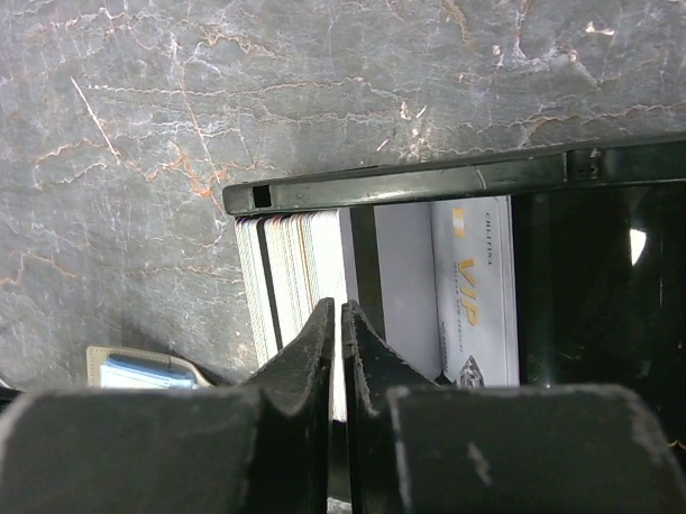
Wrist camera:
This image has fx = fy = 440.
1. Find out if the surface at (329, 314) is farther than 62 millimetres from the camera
yes
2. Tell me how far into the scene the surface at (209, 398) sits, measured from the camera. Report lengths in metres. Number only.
0.034
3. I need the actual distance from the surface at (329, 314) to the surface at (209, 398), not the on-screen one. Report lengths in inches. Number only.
3.7
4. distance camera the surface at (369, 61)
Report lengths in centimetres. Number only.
19.2
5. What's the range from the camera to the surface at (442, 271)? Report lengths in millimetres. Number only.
169
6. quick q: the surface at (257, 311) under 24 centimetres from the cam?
yes
